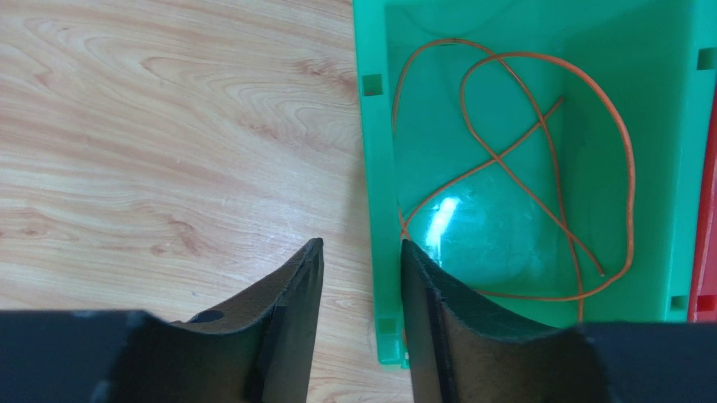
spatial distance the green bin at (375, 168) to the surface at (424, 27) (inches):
4.1
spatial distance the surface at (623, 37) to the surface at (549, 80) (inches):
1.9
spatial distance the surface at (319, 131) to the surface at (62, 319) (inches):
7.0
